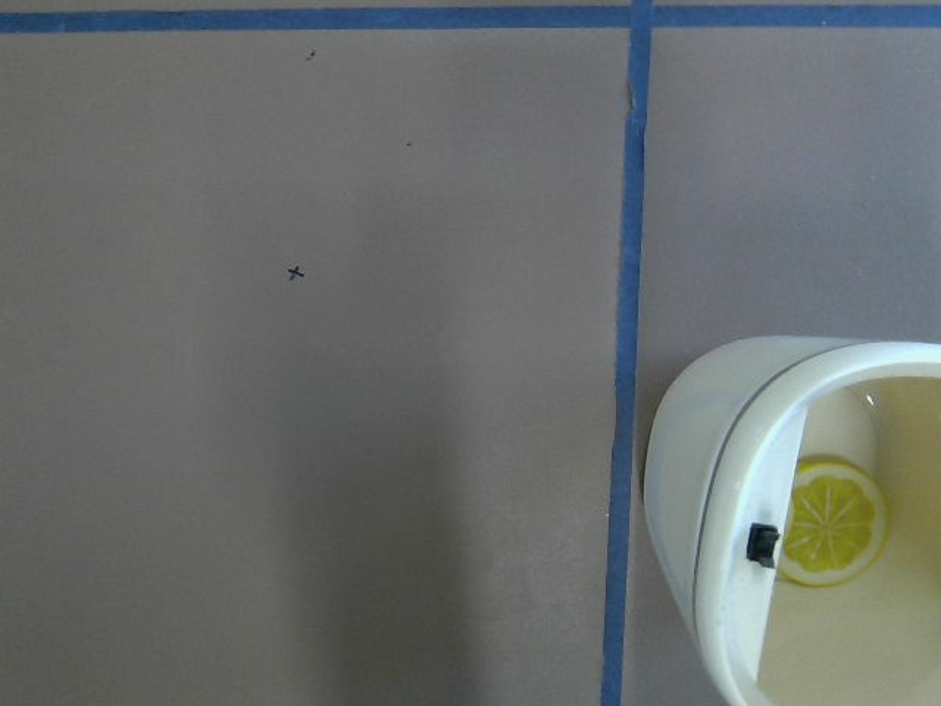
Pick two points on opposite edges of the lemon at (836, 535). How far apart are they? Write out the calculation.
True span ~ 6.0 cm
Endpoints: (827, 585), (849, 464)
Span in the image = sqrt((849 - 827)**2 + (585 - 464)**2) = 123 px
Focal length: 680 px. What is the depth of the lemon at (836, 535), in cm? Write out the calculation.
Depth = focal length * true span / span in the image = 680 * 6.0 / 123 = 33.2 cm
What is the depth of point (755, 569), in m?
0.210
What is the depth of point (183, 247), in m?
0.345
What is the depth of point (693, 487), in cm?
22.7
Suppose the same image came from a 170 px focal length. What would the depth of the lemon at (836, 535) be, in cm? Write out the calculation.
Depth = focal length * true span / span in the image = 170 * 6.0 / 123 = 8.3 cm
